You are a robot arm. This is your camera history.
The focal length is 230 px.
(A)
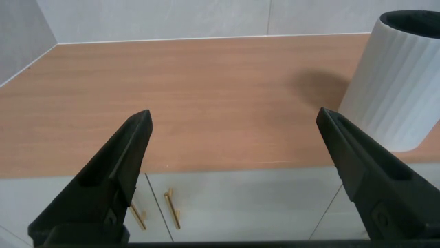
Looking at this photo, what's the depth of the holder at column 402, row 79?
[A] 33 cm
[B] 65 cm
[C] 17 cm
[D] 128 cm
[A] 33 cm

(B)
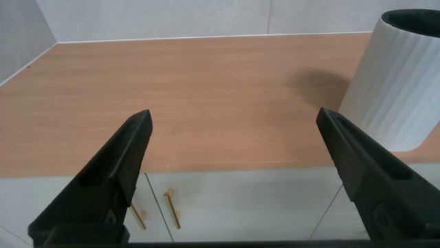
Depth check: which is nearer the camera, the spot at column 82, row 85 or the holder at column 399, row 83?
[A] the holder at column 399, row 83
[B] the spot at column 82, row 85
[A] the holder at column 399, row 83

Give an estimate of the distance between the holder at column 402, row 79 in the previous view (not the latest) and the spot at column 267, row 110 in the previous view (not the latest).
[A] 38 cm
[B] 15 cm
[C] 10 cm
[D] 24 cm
[D] 24 cm

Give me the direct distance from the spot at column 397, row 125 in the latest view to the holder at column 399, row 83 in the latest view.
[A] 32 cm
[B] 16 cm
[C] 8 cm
[C] 8 cm

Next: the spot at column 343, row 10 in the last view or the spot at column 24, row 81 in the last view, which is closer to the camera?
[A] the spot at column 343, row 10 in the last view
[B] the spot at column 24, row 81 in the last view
[B] the spot at column 24, row 81 in the last view

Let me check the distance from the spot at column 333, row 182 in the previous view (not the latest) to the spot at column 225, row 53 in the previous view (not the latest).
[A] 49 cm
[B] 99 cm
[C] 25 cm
[A] 49 cm

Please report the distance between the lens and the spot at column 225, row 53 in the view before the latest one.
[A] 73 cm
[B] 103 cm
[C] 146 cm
[A] 73 cm

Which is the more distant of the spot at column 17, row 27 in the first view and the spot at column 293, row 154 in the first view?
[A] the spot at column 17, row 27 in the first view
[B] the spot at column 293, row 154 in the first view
[A] the spot at column 17, row 27 in the first view

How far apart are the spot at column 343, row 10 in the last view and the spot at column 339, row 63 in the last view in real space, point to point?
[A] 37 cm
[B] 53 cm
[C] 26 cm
[C] 26 cm

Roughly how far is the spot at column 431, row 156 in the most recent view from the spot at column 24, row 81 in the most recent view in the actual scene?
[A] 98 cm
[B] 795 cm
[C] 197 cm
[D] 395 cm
[A] 98 cm

